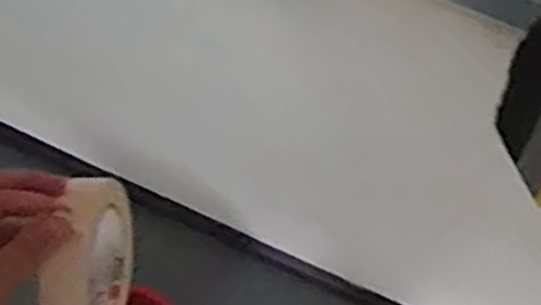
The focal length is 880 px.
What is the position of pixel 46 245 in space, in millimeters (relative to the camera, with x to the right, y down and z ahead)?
(-132, 55, 534)

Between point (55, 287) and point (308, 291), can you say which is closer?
point (55, 287)

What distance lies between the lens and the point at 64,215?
54.3 cm

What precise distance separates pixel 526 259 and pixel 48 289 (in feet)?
3.444

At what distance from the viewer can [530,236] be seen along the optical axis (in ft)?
4.638

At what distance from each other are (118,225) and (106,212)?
0.022m

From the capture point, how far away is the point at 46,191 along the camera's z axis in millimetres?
565

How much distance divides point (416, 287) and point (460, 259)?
0.319ft

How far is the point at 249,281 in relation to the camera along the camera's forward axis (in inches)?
62.44

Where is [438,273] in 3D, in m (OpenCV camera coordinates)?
(0.289, 0.209, 1.492)

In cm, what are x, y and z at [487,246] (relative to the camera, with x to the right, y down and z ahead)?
(36.4, 15.7, 144.4)

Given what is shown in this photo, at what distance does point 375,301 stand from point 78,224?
42.00 inches

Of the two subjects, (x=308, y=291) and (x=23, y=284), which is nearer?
(x=23, y=284)

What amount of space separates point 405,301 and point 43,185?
41.82 inches

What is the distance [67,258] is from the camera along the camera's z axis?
0.549m

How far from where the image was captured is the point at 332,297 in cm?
157.3

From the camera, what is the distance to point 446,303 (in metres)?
1.506

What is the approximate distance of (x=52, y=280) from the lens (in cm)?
54.3

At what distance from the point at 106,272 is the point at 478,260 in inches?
37.83

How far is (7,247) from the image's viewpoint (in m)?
0.532
